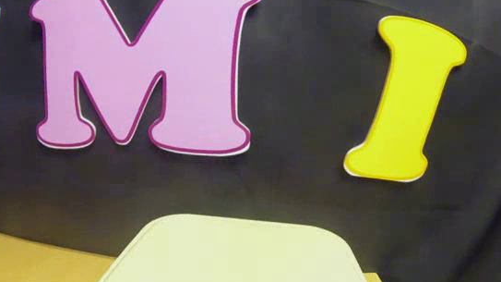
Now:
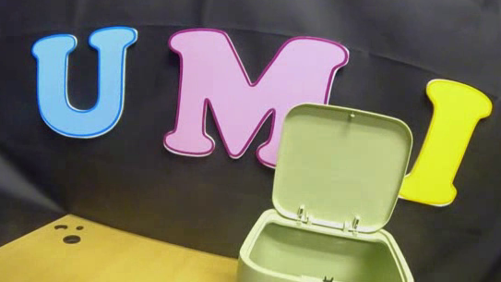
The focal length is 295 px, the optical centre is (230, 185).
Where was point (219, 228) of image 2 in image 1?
[127, 230]
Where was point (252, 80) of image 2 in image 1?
[131, 38]
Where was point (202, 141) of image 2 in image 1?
[80, 127]
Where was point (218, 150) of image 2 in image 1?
[100, 136]
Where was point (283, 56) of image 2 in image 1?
[171, 0]
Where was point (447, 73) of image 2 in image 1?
[406, 8]
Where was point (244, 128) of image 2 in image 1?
[128, 102]
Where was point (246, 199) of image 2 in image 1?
[150, 193]
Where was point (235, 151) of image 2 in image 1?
[121, 135]
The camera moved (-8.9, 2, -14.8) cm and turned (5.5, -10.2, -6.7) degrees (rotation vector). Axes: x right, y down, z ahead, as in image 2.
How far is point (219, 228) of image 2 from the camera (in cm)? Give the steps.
In image 1: (127, 230)
Lens distortion: too large to triangulate
Depth by eye ≈ 70.8 cm
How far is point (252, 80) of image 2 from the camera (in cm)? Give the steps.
In image 1: (131, 38)
Lens distortion: too large to triangulate
Depth by eye ≈ 53.3 cm
